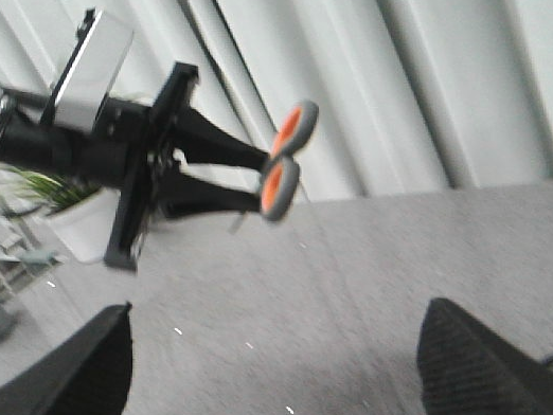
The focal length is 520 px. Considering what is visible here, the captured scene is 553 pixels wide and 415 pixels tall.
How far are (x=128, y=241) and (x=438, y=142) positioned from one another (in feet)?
1.80

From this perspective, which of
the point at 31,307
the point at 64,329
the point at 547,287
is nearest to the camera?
the point at 547,287

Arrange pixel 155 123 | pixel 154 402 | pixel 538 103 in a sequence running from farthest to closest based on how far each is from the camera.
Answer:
pixel 538 103, pixel 154 402, pixel 155 123

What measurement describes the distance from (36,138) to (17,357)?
0.69m

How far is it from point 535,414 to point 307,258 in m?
0.69

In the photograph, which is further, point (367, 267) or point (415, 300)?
point (367, 267)

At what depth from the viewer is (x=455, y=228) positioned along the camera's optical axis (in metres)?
0.66

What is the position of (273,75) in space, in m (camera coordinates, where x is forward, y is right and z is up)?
(0.829, -0.004, 0.212)

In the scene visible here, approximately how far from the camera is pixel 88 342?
9.4 cm

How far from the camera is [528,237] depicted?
1.896ft

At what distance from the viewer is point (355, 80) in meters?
0.76

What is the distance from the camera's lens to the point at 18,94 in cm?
36.8

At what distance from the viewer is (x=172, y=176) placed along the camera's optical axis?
0.37 m

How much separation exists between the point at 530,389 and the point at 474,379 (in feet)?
0.04

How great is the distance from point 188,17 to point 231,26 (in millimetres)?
128

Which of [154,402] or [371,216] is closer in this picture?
[154,402]

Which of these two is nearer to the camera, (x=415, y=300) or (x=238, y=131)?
(x=415, y=300)

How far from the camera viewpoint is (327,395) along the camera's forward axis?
0.49m

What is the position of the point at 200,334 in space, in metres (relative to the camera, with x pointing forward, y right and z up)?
(0.701, -0.101, -0.170)

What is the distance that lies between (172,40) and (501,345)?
883mm

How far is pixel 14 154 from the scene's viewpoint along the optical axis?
366 mm

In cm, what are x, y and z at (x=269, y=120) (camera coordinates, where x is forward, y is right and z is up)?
(91.1, -1.2, 15.4)

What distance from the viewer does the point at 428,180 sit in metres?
0.78
